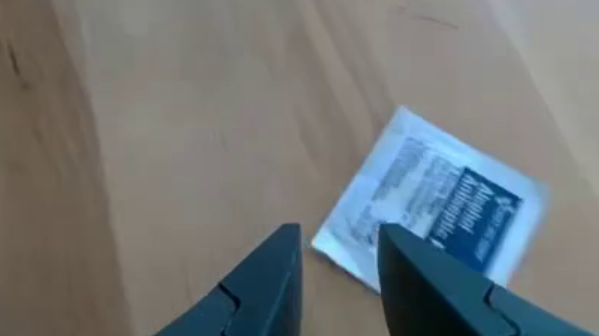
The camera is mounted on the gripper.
forward gap from fingertips along the approach axis to the white square packet at (434, 203) (cm)	2.9
the white square packet at (434, 203) left/right of gripper	right
